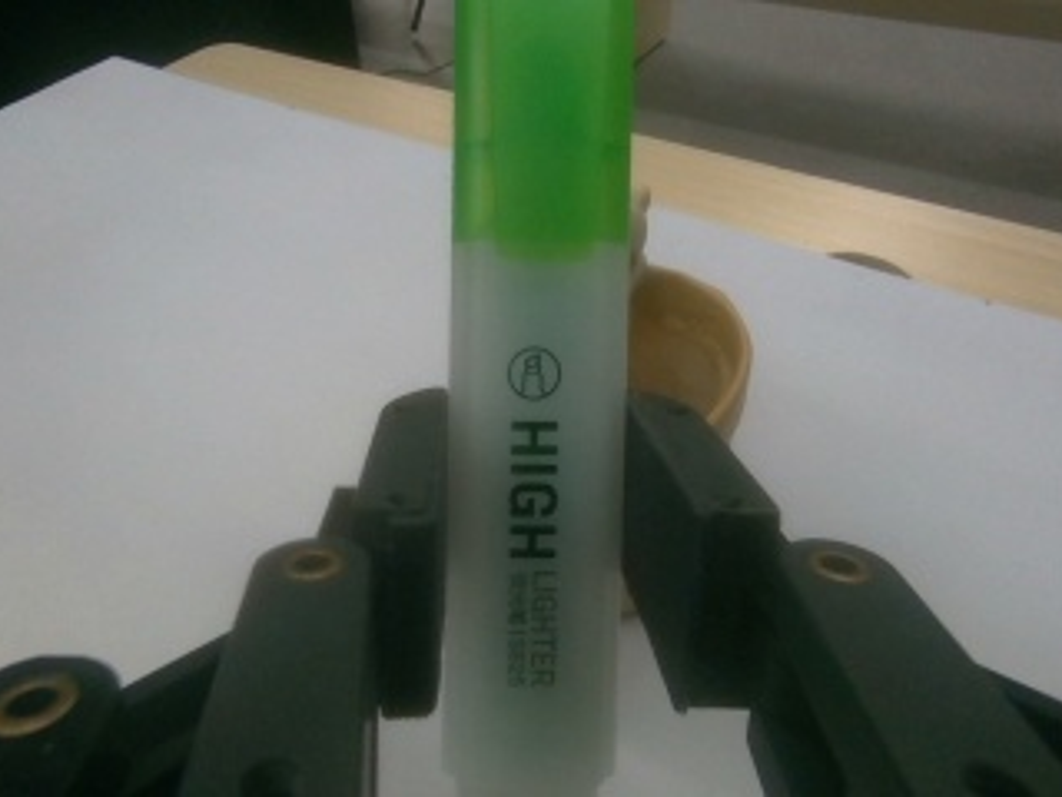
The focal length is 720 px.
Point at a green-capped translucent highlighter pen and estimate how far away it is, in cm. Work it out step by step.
Position in the image: (542, 97)
Opposite edges: (452, 396), (622, 399)
Apparent size = √((622 - 452)² + (399 - 396)²) = 170 px
Physical size ≈ 2.1 cm
Distance from the camera = focal length × physical size / apparent size = 720 × 2.1 / 170 = 8.9 cm
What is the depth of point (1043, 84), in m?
1.704
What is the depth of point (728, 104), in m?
1.760
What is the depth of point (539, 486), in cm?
9.0
